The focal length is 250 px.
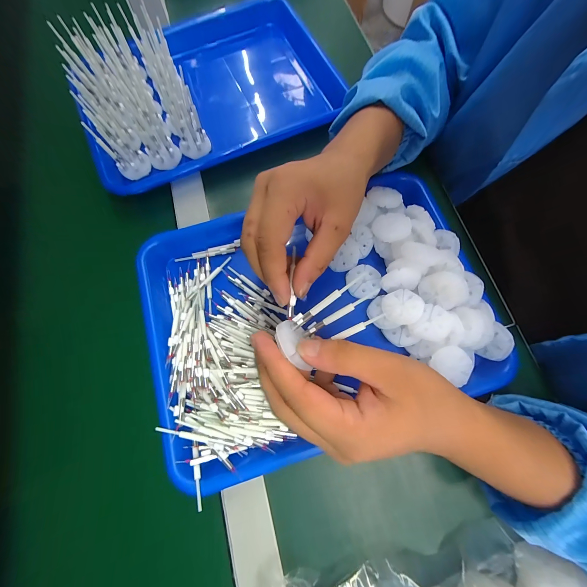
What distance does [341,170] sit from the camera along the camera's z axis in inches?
7.72

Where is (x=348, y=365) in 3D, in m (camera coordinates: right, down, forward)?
(0.034, 0.045, 0.158)

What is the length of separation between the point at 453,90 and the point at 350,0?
3.511 feet

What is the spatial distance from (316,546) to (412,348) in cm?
19.2

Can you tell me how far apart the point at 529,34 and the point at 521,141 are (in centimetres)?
7.4

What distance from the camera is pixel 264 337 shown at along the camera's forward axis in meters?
0.172

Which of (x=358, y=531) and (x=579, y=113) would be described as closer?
(x=579, y=113)

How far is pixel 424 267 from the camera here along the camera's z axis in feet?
0.837

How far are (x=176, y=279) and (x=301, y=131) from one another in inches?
9.94

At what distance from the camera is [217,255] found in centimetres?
29.3

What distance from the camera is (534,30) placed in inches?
7.47

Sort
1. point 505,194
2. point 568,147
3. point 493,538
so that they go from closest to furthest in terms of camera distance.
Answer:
point 568,147 < point 493,538 < point 505,194

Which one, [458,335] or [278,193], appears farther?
[458,335]

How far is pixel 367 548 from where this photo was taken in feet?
0.715

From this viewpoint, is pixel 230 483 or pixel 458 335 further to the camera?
pixel 458 335

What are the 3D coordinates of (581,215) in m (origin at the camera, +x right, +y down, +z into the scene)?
(0.235, -0.064, 0.207)

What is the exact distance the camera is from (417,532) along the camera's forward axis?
22.8 cm

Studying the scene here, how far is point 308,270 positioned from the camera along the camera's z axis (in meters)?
0.194

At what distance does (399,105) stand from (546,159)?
0.132 m

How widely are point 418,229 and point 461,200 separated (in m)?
0.092

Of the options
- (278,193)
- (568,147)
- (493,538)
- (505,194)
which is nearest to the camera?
(278,193)

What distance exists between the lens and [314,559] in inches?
8.36

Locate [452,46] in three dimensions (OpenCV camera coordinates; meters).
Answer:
(0.158, -0.246, 0.254)
